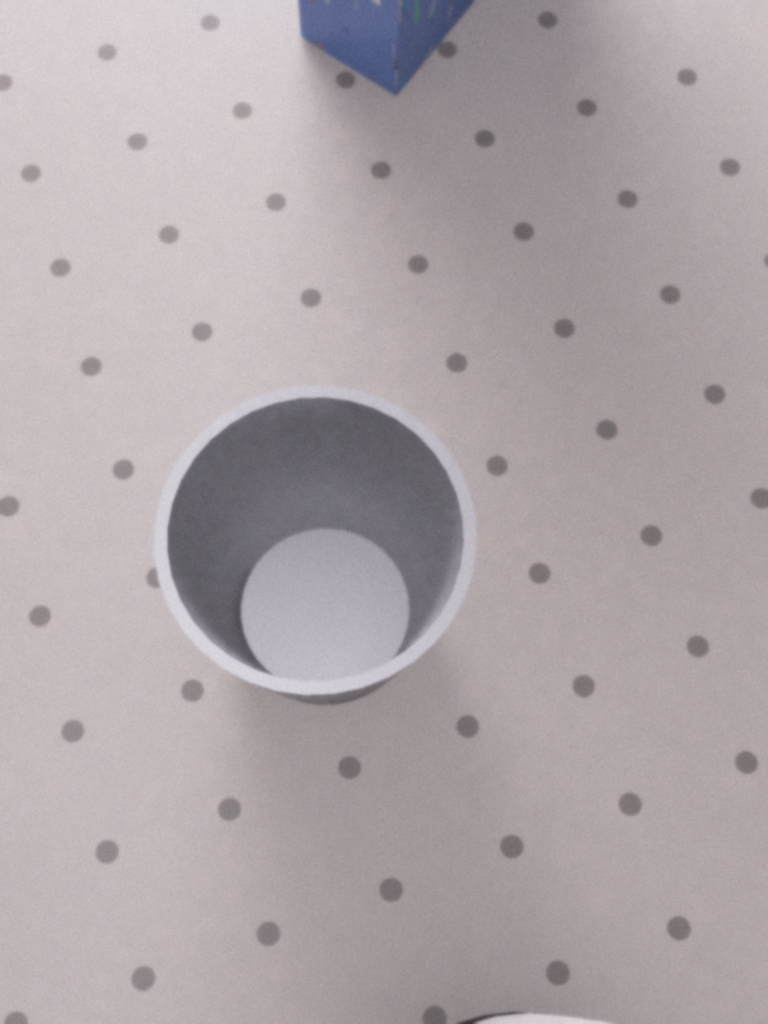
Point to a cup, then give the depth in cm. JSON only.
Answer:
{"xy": [315, 542], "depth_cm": 42.3}

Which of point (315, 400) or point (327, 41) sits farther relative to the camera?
point (327, 41)

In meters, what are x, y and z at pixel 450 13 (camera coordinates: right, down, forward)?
(0.021, -0.156, 0.469)

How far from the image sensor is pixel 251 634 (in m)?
0.415

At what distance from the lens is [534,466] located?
43.4 cm

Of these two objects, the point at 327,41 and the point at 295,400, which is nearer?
the point at 295,400

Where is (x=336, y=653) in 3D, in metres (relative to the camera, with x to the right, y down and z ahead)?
(-0.013, 0.039, 0.413)

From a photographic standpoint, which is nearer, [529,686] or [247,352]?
[529,686]

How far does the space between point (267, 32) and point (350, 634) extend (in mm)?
200

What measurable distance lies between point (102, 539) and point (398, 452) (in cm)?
10.4

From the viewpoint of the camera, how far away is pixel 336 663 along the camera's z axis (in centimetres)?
41.2

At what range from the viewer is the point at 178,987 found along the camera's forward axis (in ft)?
1.279

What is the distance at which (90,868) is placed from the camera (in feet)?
1.309

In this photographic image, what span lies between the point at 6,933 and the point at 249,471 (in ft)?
0.454

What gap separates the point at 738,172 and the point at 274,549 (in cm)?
18.8

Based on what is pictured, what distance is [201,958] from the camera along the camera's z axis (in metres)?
0.392

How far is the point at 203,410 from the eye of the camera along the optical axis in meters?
0.439

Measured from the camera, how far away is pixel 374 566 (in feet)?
1.381
